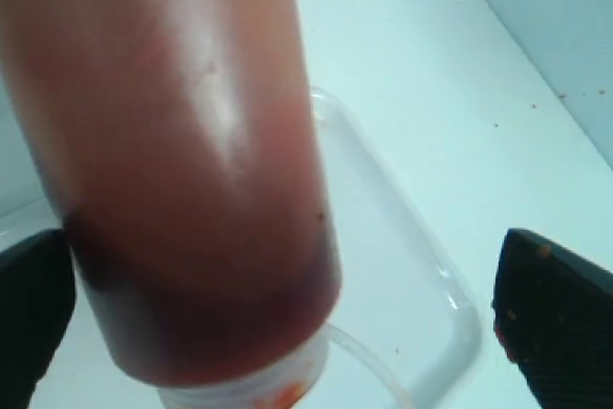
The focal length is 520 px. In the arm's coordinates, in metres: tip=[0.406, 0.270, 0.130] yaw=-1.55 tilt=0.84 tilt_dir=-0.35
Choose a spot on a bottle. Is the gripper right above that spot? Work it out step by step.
Bottle: at (173, 149)
Where the gripper would land: (155, 334)
Gap right in the picture ≈ -0.034 m, after correcting for the viewing angle (in raw pixels, the point is right of the landing spot)
Gap up in the picture ≈ 0.019 m
Picture right, in the arm's axes = (cos(yaw), sin(yaw)) = (cos(-1.55), sin(-1.55)) = (0.021, -1.000)
Picture up, in the arm's axes = (-sin(yaw), cos(yaw)) = (1.000, 0.021)
Move = gap right × picture right + gap up × picture up = -0.034 × (0.021, -1.000) + 0.019 × (1.000, 0.021) = (0.018, 0.034) m
New position = tip + move = (0.406, 0.270) + (0.018, 0.034) = (0.424, 0.304) m
Length of the move = √(0.018² + 0.034²) = 0.038 m
Lined up (within 0.02 m)? 0.038 ≥ 0.02, so no
